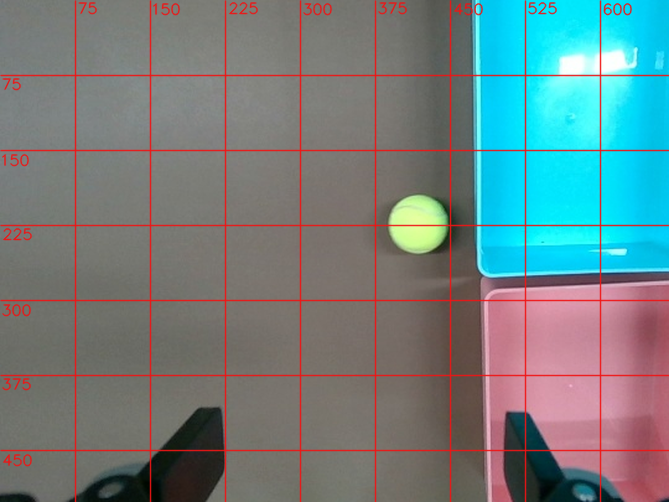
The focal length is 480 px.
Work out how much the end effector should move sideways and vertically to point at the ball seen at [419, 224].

right: 3.6 cm, then up: 4.2 cm

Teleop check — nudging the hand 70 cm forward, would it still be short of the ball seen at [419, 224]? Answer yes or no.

no

